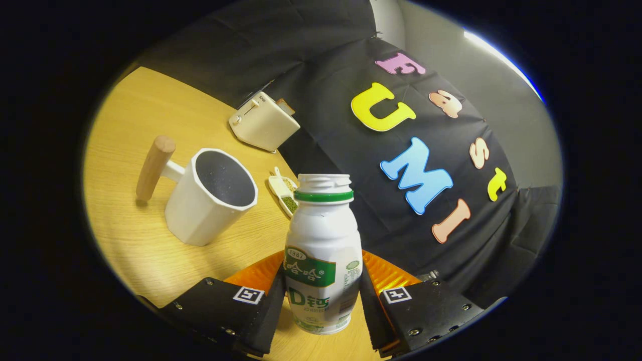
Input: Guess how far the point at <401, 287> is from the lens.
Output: Depth: 7.0 cm.
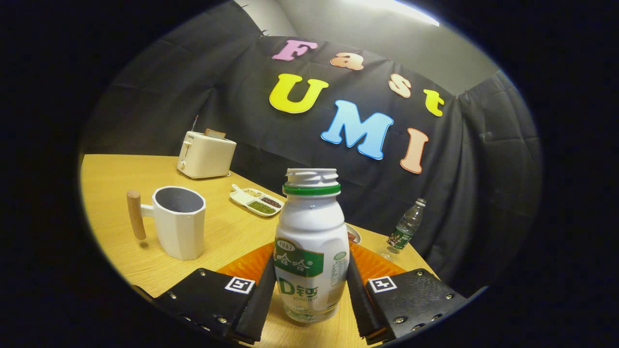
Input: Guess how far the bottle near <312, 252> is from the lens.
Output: Depth: 8.9 cm.
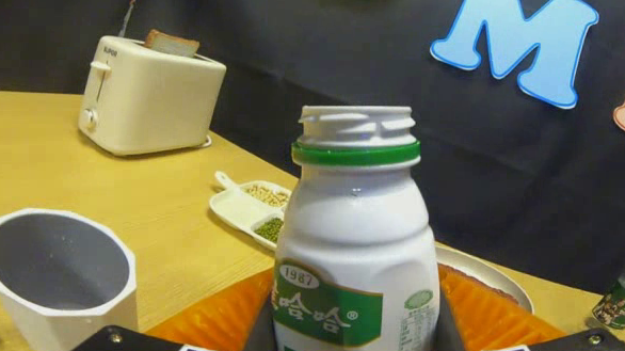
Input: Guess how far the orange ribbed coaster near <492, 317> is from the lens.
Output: Depth: 9.7 cm.
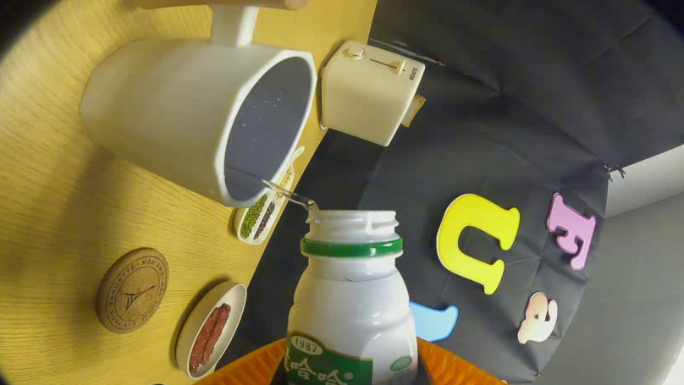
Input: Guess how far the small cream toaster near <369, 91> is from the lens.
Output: Depth: 43.7 cm.
